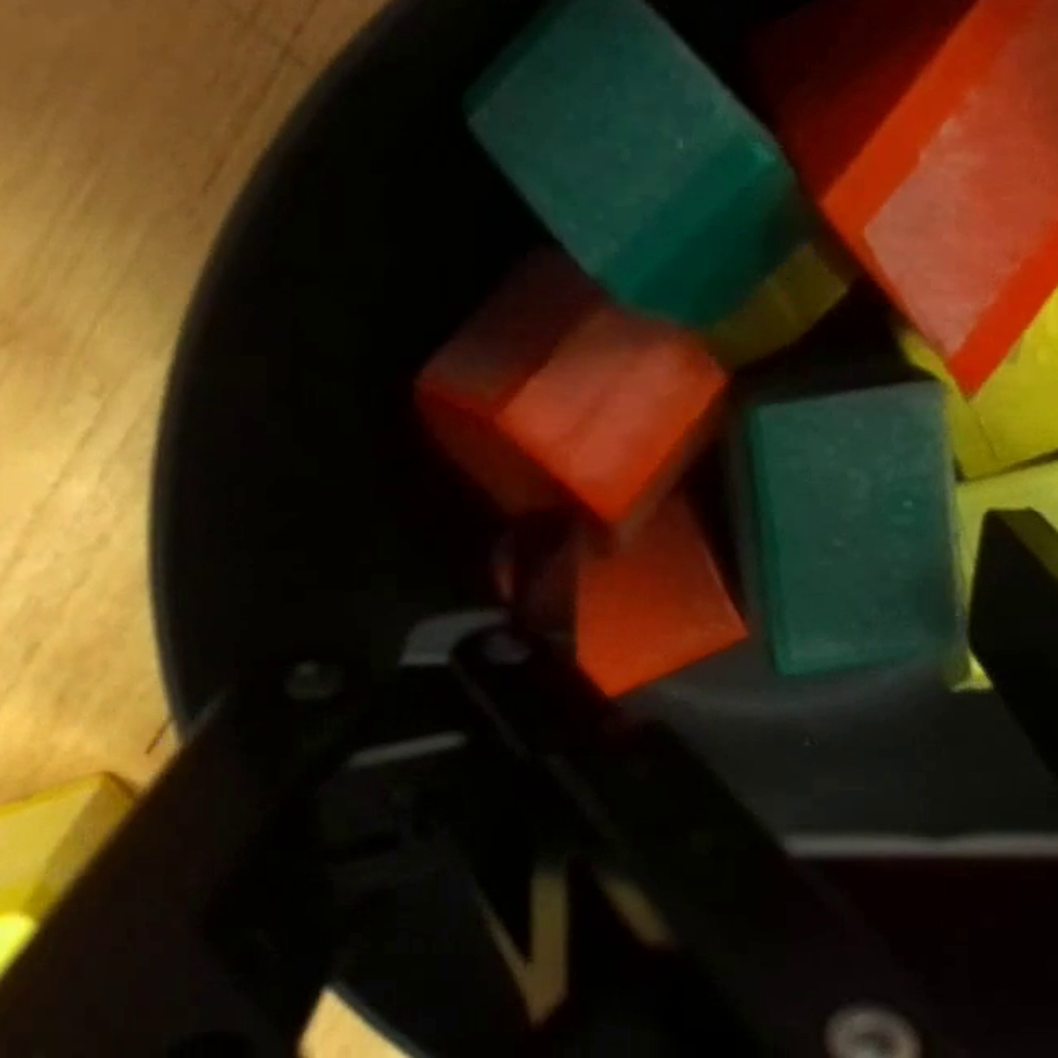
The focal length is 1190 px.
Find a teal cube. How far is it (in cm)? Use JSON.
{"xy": [618, 134], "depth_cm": 12.6}
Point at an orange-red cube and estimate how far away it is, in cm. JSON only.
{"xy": [972, 112], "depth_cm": 13.2}
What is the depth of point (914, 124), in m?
0.13
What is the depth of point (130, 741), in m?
0.21
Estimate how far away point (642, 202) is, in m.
0.13
